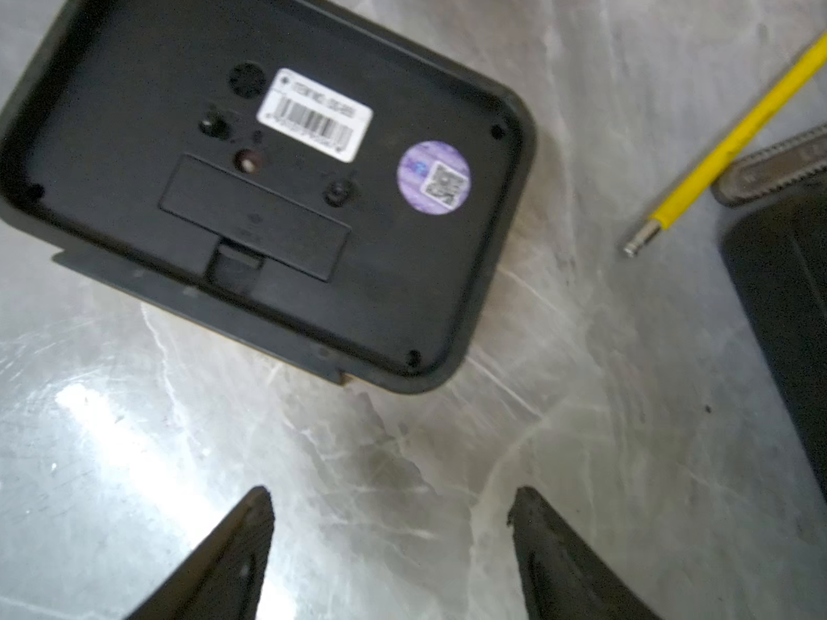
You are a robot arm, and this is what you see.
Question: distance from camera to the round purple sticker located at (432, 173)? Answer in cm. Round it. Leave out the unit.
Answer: 11

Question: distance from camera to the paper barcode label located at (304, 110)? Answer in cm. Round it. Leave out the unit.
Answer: 11

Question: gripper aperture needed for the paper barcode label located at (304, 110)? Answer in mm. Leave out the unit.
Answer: 19

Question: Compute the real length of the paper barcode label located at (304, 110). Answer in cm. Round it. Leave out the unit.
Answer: 3

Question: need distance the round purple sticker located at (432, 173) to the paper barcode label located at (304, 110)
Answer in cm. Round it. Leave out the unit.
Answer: 5

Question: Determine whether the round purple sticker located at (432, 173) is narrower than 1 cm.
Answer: Nope.

